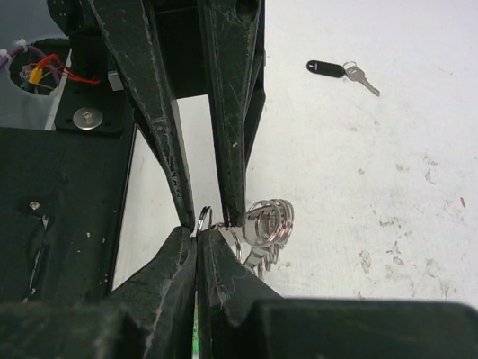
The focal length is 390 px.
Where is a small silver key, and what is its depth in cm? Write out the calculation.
Location: (356, 75)
Endpoints: (345, 63), (377, 96)
Size in pixels = √((377 - 345)² + (96 - 63)²) = 46 px
Real size ≈ 5.9 cm
Distance from the camera = focal length · real size / size in pixels = 390 · 5.9 / 46 = 50.0 cm
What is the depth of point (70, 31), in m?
0.362
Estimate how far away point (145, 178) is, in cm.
38.3
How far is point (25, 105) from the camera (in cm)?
41.5
